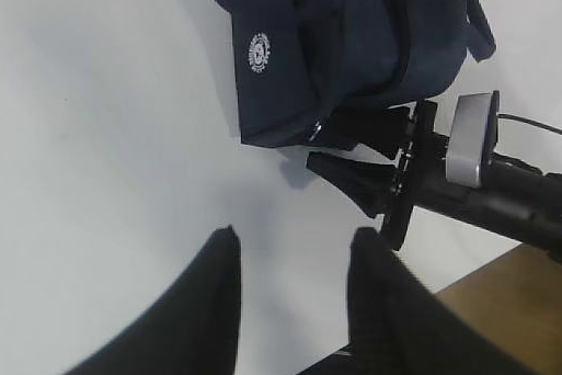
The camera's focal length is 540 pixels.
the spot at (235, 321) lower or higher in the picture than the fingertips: Lower.
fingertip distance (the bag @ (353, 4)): 21 centimetres.
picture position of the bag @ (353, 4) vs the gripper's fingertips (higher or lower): Higher.
